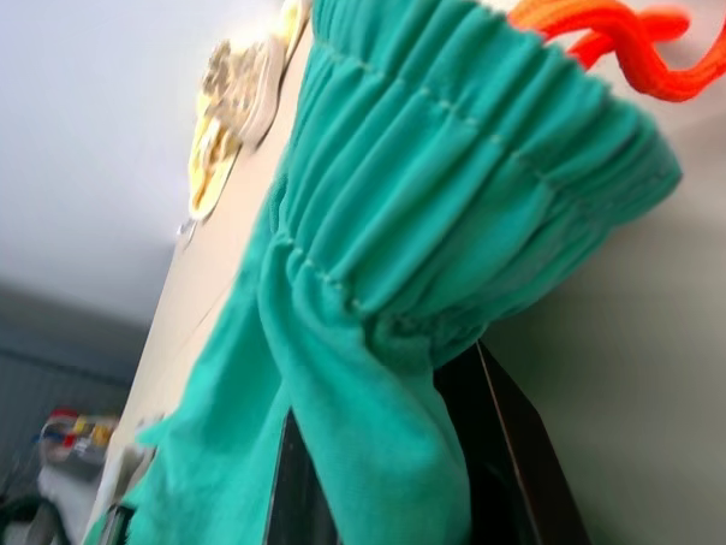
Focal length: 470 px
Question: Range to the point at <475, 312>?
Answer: 0.065 meters

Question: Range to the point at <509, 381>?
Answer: 0.067 meters

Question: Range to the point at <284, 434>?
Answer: 0.062 meters

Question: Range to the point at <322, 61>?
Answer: 0.068 meters

